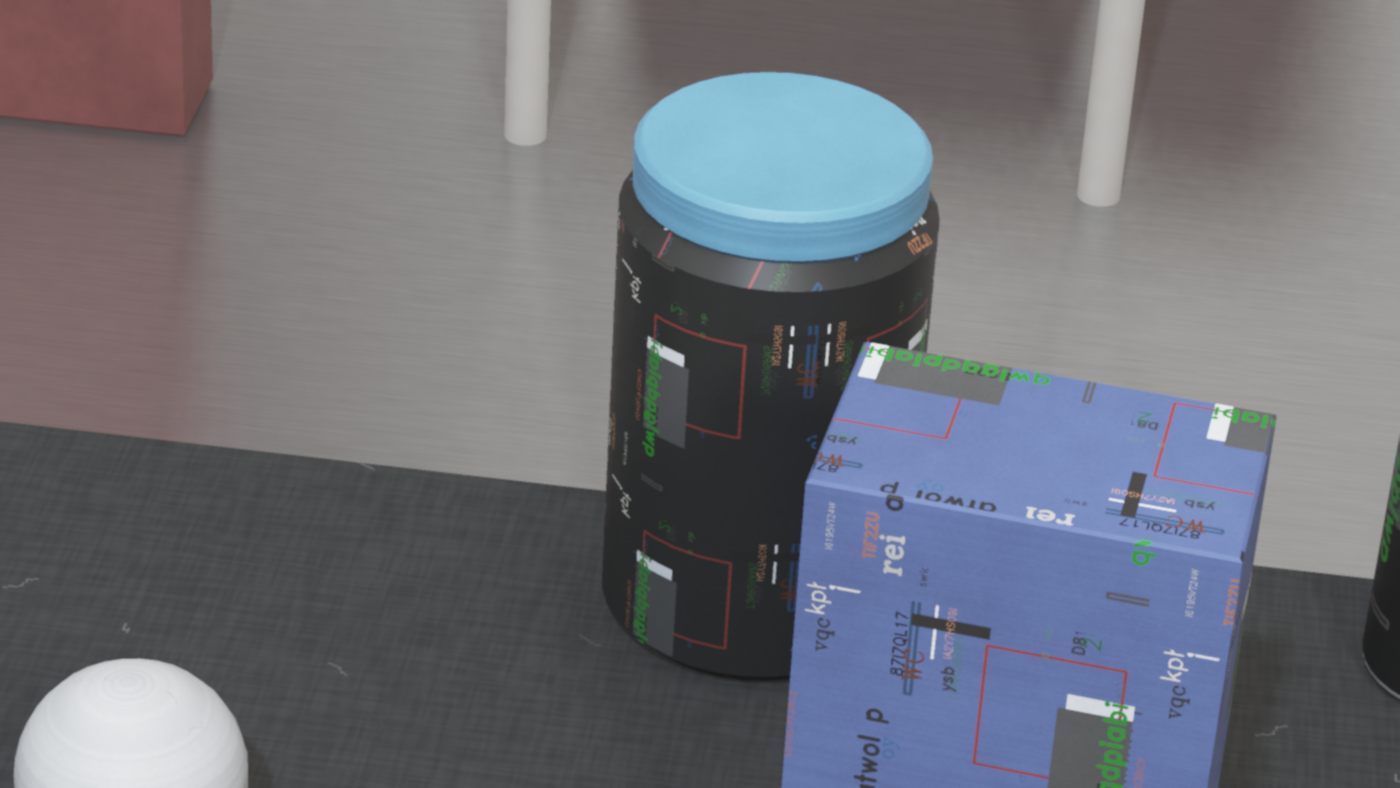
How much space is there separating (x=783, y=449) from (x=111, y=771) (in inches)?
7.53

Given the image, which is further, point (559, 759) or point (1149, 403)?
point (559, 759)

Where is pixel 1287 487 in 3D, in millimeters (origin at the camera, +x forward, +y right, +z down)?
(2218, 342, 54)

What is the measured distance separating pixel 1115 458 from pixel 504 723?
0.785ft

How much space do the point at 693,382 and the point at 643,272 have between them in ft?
0.10

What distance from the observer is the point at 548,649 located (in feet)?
3.37

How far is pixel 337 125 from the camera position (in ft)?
8.27

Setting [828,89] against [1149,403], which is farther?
[828,89]

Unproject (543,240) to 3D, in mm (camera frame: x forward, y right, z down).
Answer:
(2411, -99, -97)

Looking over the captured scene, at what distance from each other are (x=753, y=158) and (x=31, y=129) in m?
1.60

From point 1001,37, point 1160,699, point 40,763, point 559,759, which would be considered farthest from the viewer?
point 1001,37

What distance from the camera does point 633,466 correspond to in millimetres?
999

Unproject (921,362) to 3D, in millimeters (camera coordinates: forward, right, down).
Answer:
(849, 49, -7)

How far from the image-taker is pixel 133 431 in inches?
86.89

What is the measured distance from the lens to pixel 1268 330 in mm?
2363

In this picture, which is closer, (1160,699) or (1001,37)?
(1160,699)

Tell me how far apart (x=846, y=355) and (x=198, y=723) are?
0.614 feet

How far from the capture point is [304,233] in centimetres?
240.3

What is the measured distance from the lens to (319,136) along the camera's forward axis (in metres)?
2.51

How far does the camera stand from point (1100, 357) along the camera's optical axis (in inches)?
91.62

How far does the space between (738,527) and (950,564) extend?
182 millimetres

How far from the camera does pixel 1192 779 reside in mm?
824

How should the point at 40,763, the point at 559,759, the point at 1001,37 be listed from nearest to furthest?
the point at 40,763, the point at 559,759, the point at 1001,37
